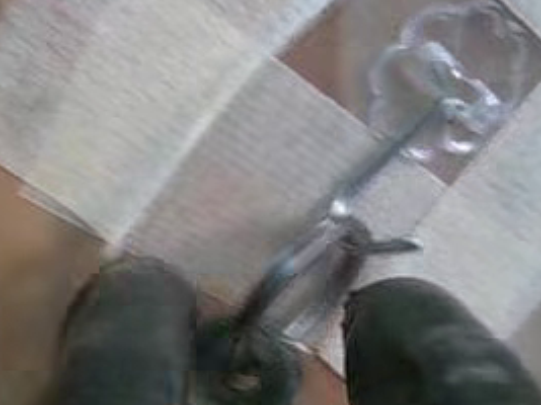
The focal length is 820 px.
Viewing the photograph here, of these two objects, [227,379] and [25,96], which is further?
[227,379]

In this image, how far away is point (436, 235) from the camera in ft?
0.411

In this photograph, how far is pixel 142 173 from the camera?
4.26 inches

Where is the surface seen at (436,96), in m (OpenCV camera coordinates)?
(0.022, -0.014, 0.115)

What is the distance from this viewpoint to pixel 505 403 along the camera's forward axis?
79 mm

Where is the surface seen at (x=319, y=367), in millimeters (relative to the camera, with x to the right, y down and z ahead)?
(8, 26, 129)

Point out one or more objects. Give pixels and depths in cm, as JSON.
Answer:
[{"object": "hook", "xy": [440, 90], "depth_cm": 11.4}, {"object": "key", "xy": [242, 379], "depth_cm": 12.4}]

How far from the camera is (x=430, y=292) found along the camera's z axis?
118 mm

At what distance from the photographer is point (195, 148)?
109 millimetres

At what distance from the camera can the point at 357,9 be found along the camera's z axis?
0.107 meters

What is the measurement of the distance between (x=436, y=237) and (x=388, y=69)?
0.093 feet

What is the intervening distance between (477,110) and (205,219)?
1.61 inches

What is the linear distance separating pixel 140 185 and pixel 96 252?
11 millimetres

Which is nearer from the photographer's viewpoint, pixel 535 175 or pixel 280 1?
pixel 280 1

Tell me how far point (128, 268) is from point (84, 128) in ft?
0.064

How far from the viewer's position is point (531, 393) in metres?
0.083

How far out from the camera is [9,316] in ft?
0.353
